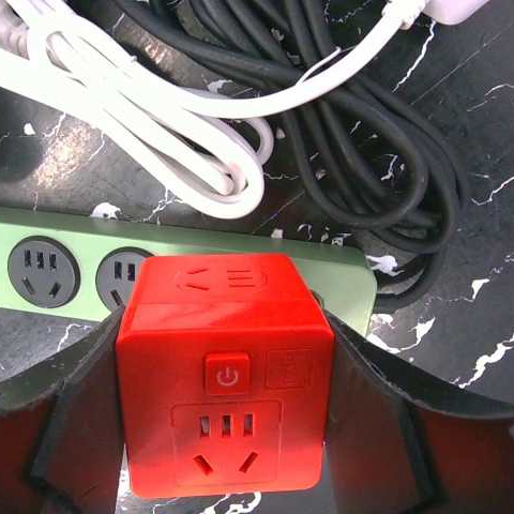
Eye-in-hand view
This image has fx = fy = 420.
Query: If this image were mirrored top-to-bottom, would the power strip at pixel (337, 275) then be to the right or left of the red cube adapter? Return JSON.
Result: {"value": "right"}
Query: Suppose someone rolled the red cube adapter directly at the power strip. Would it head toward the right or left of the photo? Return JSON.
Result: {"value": "right"}
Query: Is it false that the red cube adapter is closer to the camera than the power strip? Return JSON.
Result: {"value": "no"}
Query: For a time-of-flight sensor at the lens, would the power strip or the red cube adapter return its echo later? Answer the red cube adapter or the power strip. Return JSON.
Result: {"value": "the power strip"}
